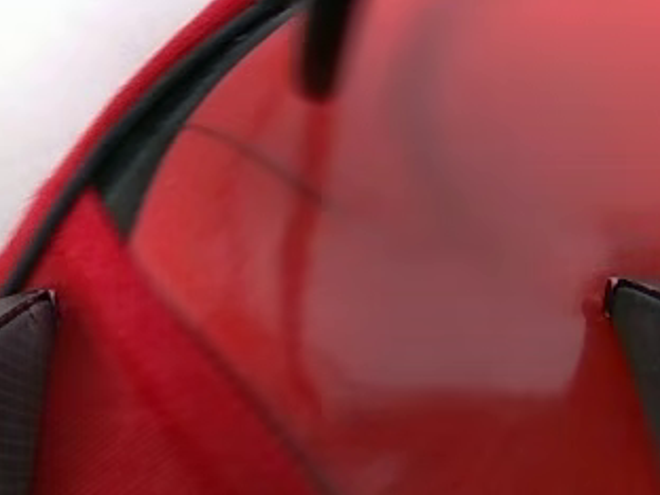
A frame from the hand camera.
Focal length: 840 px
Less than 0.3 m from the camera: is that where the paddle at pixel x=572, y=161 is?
yes
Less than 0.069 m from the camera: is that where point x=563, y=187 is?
no
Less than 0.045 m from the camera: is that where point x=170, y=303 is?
no
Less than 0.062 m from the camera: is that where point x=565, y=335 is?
no
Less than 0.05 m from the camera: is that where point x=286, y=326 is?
no
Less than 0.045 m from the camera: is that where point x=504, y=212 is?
no
